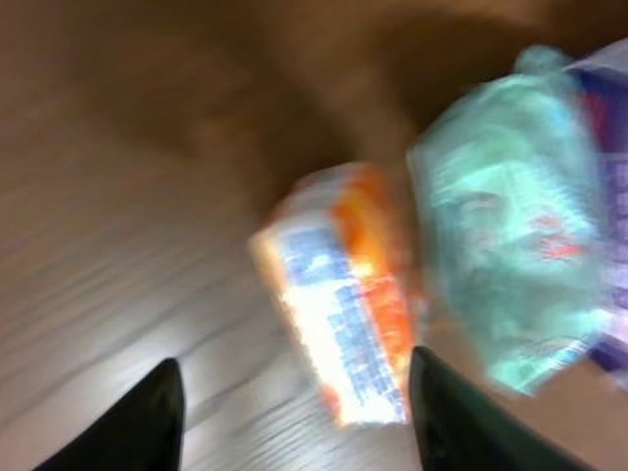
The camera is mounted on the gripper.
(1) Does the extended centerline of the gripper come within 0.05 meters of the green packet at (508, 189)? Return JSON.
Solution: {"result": false}
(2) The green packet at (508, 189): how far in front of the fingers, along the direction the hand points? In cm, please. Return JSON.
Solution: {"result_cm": 5.1}
